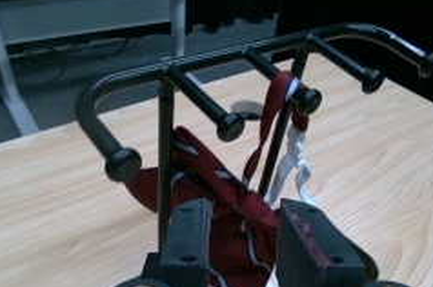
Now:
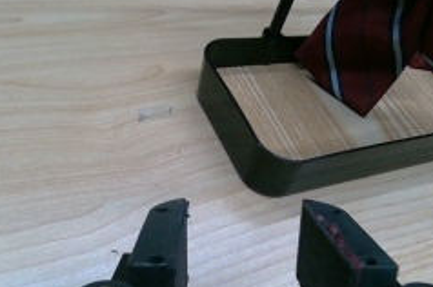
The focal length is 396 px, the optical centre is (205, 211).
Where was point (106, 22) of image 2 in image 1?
[29, 273]
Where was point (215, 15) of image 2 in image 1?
[122, 228]
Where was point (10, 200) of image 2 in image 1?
out of view
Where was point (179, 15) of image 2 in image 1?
[91, 240]
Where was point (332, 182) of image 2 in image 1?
out of view
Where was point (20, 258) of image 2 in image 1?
out of view
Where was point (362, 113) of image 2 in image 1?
out of view
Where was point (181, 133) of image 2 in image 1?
out of view
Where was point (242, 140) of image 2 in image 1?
out of view
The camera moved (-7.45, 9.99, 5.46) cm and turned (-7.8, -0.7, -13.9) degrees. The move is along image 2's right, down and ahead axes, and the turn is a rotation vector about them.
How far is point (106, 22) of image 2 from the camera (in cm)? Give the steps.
In image 1: (29, 273)
Lens distortion: small
Corrected for the turn = (29, 273) rotated by (7.8, 0.7, 13.9) degrees = (32, 176)
Shift in y = 176 - 22 = 154 px
Pixels from centre = 176 - 211 = -35 px
Depth = (focal length · move down - pixels from centre · move ahead) / shift = (396 · 9.99 - (-35) · 5.46) / 154 = (3956.04 - (-191.1)) / 154 = 4147.14 / 154 = 26.9 cm
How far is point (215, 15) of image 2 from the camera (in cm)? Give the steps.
In image 1: (122, 228)
Lens distortion: small
Corrected for the turn = (122, 228) rotated by (7.8, 0.7, 13.9) degrees = (131, 155)
Shift in y = 155 - 15 = 140 px
Pixels from centre = 155 - 211 = -56 px
Depth = (focal length · move down - pixels from centre · move ahead) / shift = (396 · 9.99 - (-56) · 5.46) / 140 = (3956.04 - (-305.76)) / 140 = 4261.8 / 140 = 30.4 cm
